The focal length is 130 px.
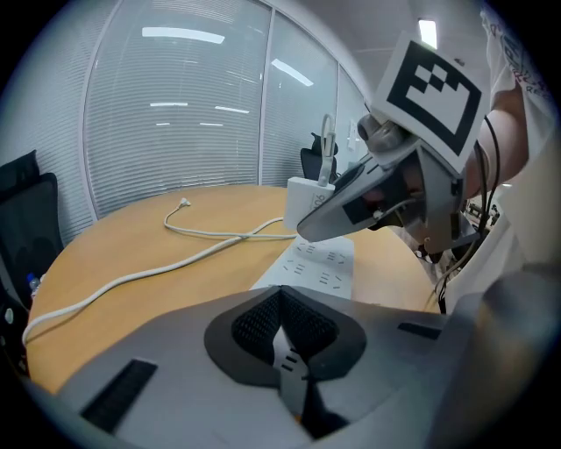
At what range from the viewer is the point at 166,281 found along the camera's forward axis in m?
0.120

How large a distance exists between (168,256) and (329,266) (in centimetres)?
22.1

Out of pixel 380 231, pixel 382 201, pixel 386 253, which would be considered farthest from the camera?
pixel 380 231

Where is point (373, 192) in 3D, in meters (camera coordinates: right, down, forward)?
(0.068, -0.022, 0.083)

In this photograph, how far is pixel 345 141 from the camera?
1.653 meters

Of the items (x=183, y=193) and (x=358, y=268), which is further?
(x=183, y=193)

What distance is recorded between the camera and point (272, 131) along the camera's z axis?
874 millimetres

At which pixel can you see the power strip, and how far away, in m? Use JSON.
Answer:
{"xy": [316, 264], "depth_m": 0.143}

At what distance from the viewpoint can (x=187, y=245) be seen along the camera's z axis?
18.7 cm

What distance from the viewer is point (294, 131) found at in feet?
3.289

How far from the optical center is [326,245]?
0.180 metres

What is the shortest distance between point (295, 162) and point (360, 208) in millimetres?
1199

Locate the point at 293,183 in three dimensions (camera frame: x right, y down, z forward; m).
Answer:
(0.014, -0.042, 0.138)

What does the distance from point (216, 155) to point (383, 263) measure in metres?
0.894

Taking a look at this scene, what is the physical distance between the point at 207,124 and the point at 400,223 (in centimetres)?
90.5

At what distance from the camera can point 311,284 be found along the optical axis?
0.380 feet

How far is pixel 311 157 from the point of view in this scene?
98.1 centimetres

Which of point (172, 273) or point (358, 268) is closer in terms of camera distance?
point (172, 273)
